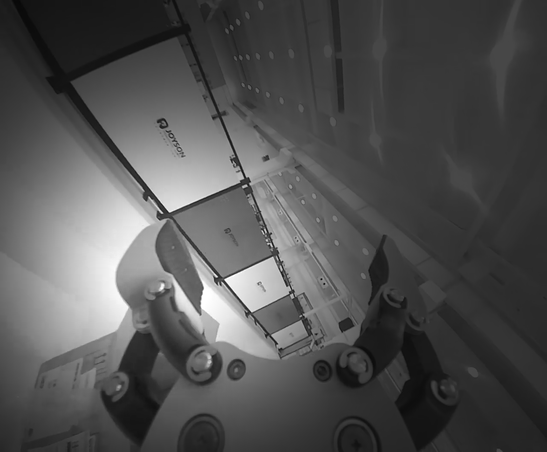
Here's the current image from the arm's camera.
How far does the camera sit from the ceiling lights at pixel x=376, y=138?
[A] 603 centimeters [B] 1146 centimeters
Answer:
A
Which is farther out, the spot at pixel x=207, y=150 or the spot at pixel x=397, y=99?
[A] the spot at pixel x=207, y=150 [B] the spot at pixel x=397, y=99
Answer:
B
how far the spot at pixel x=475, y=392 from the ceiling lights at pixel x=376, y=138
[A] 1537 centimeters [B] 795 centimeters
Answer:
B
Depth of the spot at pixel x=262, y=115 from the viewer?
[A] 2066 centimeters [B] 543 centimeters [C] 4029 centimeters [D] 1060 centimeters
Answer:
D
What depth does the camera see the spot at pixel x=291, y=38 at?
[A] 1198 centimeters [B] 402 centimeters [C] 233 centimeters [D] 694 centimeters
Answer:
D
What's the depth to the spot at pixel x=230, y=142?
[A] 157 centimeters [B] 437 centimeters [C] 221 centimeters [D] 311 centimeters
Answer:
C
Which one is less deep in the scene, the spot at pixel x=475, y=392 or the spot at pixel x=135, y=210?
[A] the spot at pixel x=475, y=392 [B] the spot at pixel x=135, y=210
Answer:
B
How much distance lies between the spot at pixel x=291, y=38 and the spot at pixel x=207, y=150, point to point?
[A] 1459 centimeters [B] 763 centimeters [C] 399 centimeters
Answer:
B
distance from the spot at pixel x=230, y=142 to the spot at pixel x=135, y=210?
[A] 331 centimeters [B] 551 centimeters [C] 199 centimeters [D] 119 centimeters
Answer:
D
